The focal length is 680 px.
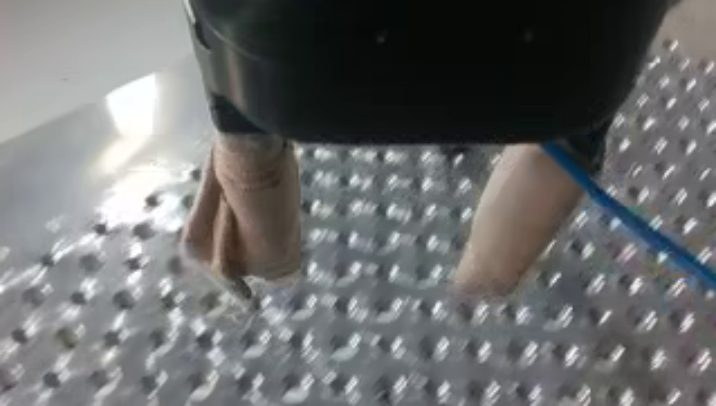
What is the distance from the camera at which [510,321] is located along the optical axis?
0.23m

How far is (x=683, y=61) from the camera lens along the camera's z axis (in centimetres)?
32.8

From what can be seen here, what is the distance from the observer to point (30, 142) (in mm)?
264

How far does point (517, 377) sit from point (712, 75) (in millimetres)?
196

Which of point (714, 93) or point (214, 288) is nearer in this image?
point (214, 288)

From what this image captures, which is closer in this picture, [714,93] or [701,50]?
[714,93]

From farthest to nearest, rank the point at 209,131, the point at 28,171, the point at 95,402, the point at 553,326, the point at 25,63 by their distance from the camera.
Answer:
the point at 25,63
the point at 209,131
the point at 28,171
the point at 553,326
the point at 95,402

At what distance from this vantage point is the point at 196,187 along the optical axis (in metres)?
0.26

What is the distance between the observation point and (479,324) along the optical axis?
225 mm

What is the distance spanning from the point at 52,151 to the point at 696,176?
10.03 inches

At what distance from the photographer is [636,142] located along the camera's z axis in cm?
28.8

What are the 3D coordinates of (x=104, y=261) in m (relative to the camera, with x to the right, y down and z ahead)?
(-0.086, 0.020, 0.230)

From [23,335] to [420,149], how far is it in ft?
0.52

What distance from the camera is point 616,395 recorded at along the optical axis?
212mm

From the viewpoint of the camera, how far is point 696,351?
224 mm

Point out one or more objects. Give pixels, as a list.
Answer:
- cable (683, 261)

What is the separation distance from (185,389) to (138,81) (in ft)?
0.48

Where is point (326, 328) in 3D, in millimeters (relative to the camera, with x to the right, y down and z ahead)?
(-10, 41, 220)
